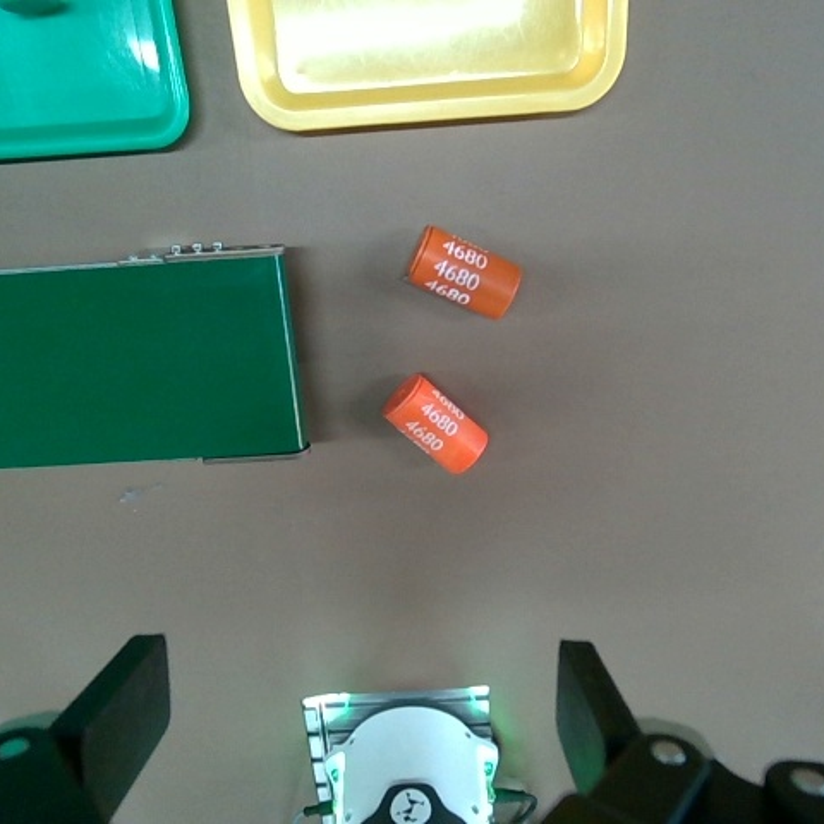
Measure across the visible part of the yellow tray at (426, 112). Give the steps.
Actual size ≈ 26.3 cm
Opposite edges: (237, 66), (622, 66)
Size in pixels = 622 − 237 = 385 px
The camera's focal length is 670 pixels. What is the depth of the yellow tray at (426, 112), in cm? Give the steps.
Distance = focal length × actual size ÷ size in pixels = 670 × 26.3 ÷ 385 = 45.8 cm
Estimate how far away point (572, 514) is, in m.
0.619
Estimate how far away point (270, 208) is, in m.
0.511
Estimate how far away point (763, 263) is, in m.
0.531
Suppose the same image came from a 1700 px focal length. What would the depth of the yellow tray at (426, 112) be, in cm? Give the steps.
Distance = focal length × actual size ÷ size in pixels = 1700 × 26.3 ÷ 385 = 116.1 cm
